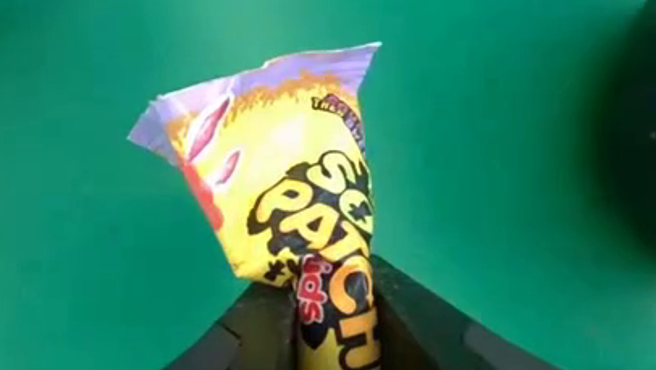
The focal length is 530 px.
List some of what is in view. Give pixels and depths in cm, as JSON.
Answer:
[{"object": "yellow candy packet", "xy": [283, 188], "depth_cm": 9.1}]

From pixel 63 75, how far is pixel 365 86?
0.383 feet

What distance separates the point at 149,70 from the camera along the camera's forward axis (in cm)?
19.2

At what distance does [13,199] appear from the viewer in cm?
17.2

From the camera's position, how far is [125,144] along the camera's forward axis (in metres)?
0.186

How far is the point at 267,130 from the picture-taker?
97 millimetres

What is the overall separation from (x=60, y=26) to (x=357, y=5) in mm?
117

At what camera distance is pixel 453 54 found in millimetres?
234

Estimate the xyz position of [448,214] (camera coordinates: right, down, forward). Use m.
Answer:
(0.049, 0.012, 0.225)

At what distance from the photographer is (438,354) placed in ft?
0.222

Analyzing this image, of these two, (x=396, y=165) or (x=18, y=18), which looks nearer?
(x=18, y=18)

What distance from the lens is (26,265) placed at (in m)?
0.172

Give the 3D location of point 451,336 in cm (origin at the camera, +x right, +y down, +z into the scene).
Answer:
(1.6, 2.0, 7.2)

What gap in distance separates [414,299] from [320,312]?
1.5 cm

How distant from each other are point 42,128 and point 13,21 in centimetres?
4.0

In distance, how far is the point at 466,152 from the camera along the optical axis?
0.758ft

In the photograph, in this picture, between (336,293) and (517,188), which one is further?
(517,188)

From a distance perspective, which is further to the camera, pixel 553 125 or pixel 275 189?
pixel 553 125
